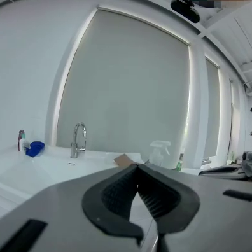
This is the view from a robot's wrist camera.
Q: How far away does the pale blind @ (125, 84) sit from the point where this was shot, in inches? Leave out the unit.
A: 37.5
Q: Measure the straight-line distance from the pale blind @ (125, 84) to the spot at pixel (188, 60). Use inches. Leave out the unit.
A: 48.1
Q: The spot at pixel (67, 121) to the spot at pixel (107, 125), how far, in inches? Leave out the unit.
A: 14.8
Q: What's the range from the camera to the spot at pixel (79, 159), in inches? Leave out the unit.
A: 25.5
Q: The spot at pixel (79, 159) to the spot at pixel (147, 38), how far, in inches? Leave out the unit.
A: 61.5
